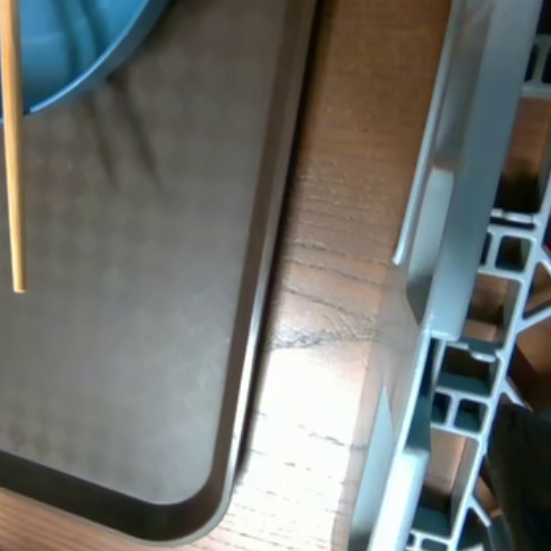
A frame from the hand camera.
### What depth does the camera see the grey dishwasher rack seen at <550, 300> at? Measure in centimeters. Format: JSON
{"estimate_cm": 18.9}

### If I wanted my jaws lined up with the tray seen at <45, 379>, how far would I slide sideways? Measure in centimeters. Format: JSON Positive means right.
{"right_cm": -10.2}

### How far ahead of the fingertips is the tray seen at <45, 379>, measured along the gripper's pointing direction? Measure in centimeters. Format: JSON
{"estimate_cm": 15.8}

### Looking at the image, how far left or right of the fingertips is the grey dishwasher rack seen at <550, 300>? Measure in centimeters. Format: JSON Count right as positive.
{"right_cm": 11.9}

